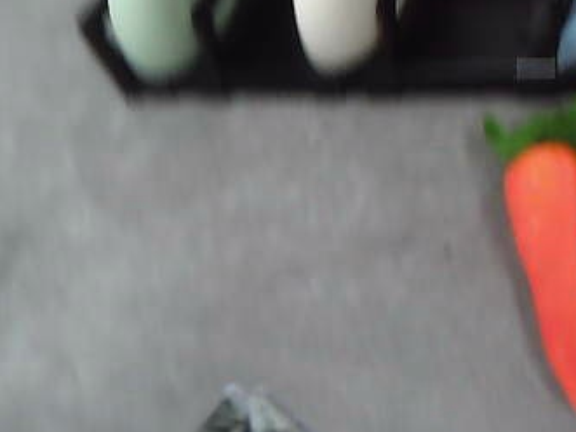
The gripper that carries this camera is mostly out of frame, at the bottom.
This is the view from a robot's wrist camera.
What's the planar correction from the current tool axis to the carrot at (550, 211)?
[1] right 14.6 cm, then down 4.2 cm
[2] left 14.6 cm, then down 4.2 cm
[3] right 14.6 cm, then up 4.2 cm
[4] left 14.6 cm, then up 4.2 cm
1
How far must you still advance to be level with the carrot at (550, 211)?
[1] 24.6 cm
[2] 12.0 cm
1
